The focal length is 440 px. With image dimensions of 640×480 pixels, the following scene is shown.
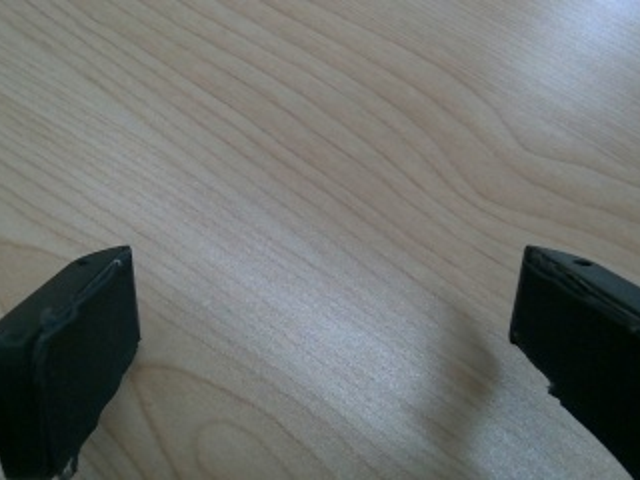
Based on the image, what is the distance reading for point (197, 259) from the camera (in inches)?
4.38

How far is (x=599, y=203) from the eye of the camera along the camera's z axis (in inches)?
5.34

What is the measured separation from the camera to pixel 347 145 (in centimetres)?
13.3

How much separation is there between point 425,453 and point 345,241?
54 millimetres

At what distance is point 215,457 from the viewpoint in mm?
93

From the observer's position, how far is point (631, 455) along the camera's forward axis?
68mm

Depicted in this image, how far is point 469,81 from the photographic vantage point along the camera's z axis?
15.1 cm

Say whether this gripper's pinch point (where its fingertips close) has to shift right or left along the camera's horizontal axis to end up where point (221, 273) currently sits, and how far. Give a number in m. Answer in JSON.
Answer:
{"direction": "left", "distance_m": 0.025}

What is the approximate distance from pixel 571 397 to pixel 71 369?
83 mm

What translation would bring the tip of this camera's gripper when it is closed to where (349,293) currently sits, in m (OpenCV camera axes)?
(0.008, 0.007, 0.000)

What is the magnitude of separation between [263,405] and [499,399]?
0.184 feet

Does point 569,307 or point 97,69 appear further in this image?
point 97,69

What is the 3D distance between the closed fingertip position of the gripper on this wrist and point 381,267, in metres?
0.017

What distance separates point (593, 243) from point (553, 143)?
0.035 metres

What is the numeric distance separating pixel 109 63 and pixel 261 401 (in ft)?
0.376

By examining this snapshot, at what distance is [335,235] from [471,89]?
0.074 metres

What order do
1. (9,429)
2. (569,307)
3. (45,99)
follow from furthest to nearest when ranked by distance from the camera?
(45,99)
(569,307)
(9,429)

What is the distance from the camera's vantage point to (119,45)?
0.139 m

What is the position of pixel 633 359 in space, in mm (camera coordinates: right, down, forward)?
(45, 17, 67)

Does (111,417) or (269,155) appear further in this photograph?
(269,155)

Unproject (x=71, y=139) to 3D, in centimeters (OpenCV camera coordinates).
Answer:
(-7.3, -3.0, 12.1)

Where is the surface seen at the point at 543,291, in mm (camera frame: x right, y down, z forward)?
(41, 9, 84)

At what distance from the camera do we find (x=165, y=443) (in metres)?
0.092

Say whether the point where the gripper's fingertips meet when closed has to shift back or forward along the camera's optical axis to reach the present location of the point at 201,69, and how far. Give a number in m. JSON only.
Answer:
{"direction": "forward", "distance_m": 0.026}

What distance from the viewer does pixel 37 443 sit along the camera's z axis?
0.177 feet

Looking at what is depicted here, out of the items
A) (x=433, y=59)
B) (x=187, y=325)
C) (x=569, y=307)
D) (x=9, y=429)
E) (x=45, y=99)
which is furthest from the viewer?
(x=433, y=59)

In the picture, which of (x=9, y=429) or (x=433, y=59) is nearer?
(x=9, y=429)
